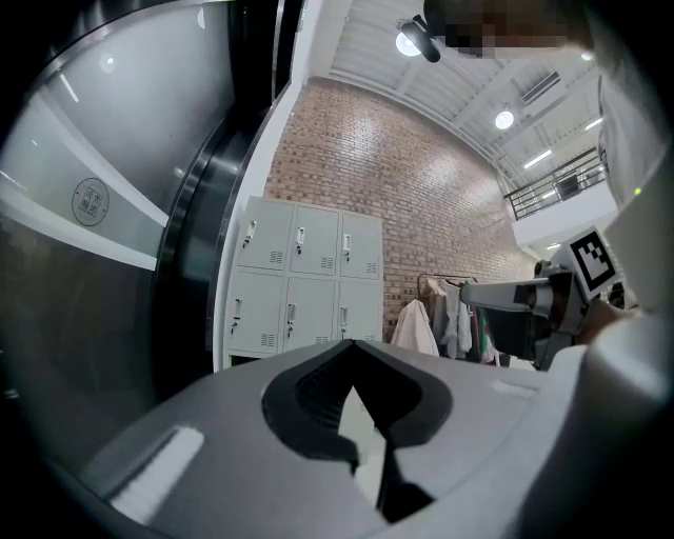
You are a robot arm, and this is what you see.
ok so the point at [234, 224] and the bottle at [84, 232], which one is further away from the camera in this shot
no bottle in this image
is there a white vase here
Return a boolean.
false
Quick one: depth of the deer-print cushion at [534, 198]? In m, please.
not visible
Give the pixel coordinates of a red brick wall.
[421, 180]
